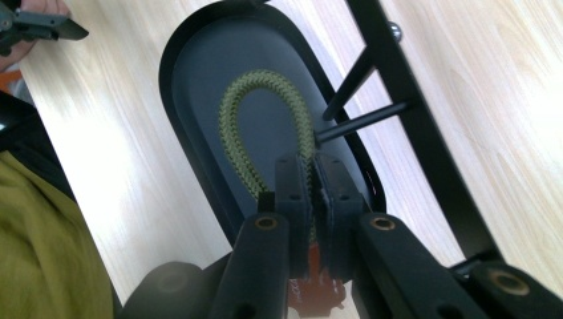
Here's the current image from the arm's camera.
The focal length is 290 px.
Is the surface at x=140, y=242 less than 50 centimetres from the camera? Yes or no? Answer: yes
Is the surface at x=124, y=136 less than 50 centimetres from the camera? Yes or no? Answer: yes
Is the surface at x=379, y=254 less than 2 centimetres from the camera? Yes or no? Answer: no
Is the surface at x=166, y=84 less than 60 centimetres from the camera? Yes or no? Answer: yes
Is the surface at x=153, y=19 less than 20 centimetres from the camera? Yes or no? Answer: no
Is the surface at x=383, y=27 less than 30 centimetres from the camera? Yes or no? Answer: yes
